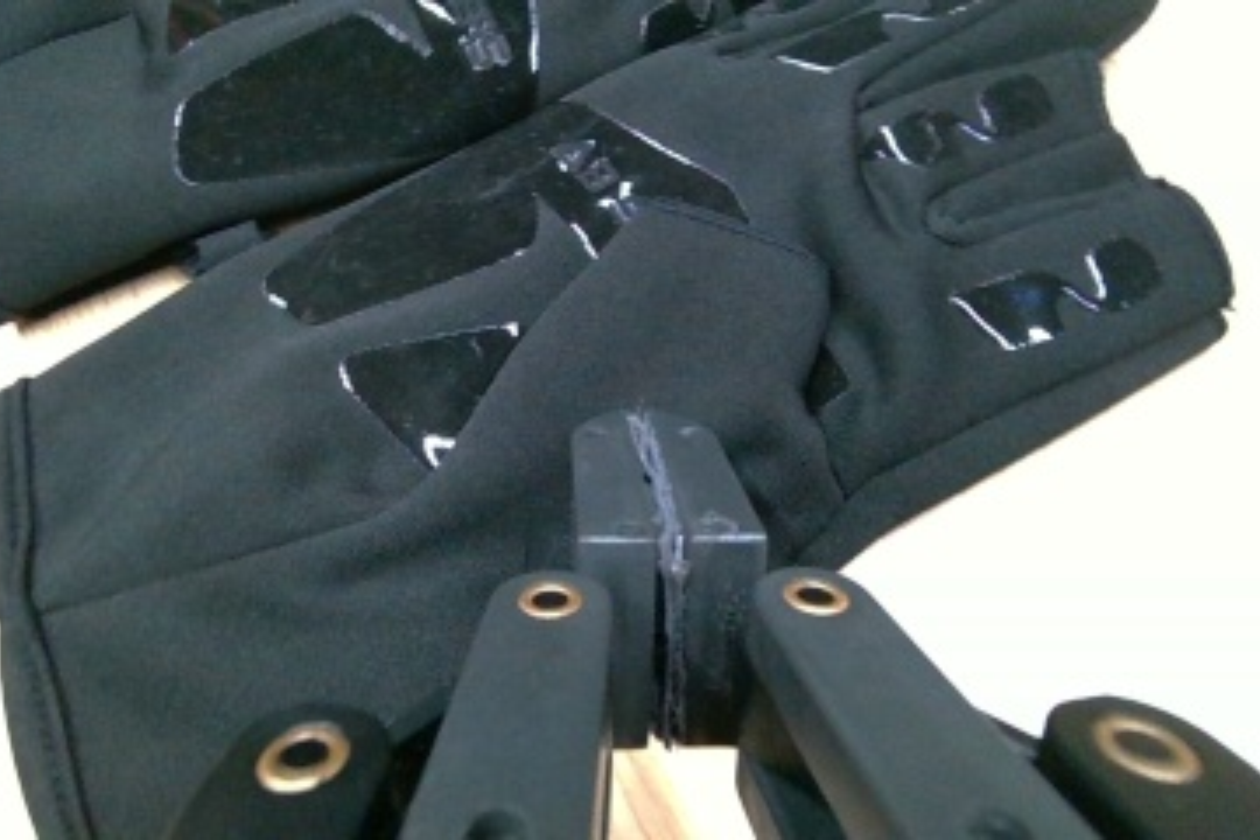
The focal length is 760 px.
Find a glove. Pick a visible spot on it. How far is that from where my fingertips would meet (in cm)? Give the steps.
Where the fingertips would meet: pixel (633, 463), depth ≈ 11.2 cm
Glove: pixel (827, 243), depth ≈ 12.2 cm
Ahead = object depth − fingertip depth = 12.2 − 11.2 = 1.0 cm
Right of the fingertips ≈ 3.2 cm
Down from the fingertips ≈ -3.5 cm
Straight-line distance = √(ahead² + right² + down²) = √(1.0² + 3.2² + (-3.5)²) = 4.8 cm
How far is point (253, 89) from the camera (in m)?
0.145
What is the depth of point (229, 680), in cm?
9.8
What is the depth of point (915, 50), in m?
0.141
